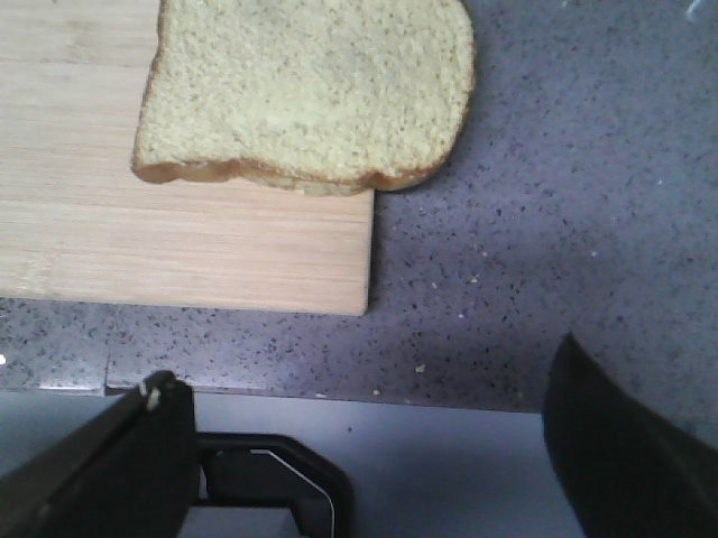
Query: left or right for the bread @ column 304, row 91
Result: left
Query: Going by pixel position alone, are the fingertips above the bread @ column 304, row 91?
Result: no
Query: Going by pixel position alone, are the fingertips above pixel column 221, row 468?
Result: yes
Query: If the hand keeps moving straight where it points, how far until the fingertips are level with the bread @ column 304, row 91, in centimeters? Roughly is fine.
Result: ~15 cm
